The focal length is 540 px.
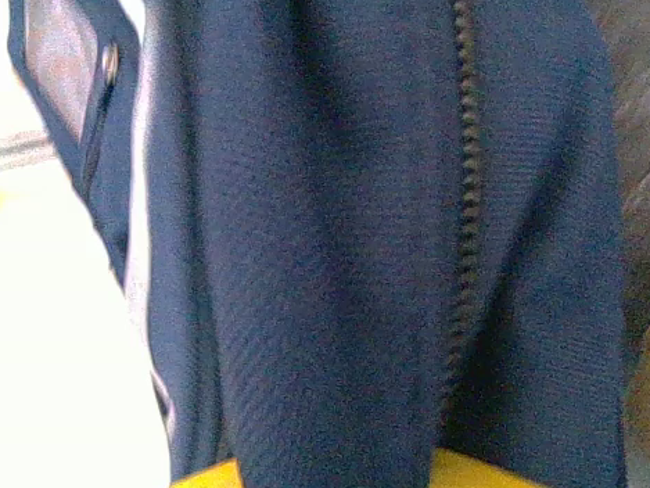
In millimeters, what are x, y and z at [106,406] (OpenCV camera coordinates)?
(-278, 208, 701)

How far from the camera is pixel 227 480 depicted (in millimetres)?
73

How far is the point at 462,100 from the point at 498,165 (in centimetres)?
1.2

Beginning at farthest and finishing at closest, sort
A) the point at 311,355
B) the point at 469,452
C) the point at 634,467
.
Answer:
the point at 634,467 > the point at 469,452 > the point at 311,355

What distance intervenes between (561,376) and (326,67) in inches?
2.39

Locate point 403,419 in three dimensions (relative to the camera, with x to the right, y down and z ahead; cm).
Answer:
(1.0, 2.2, 6.7)

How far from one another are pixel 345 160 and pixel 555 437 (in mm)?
55

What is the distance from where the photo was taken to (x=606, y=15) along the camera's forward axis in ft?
0.426

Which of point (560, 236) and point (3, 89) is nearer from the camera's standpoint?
point (560, 236)

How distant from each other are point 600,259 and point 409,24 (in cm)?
5.3

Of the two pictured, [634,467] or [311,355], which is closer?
[311,355]

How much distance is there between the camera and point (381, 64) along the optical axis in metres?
0.077

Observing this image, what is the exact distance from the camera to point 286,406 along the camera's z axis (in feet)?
0.202

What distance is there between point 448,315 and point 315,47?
0.043 metres

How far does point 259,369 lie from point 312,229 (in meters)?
0.019

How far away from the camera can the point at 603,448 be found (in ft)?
0.284

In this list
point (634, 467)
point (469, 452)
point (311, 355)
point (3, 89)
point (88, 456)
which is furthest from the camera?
point (88, 456)

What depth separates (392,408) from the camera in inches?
2.61

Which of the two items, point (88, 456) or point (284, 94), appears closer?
point (284, 94)

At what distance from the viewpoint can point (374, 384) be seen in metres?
0.066

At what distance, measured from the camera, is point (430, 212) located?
0.075 metres

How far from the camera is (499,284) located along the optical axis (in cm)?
8.6

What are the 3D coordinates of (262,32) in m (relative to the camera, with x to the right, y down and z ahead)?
(-0.008, -0.029, 0.075)
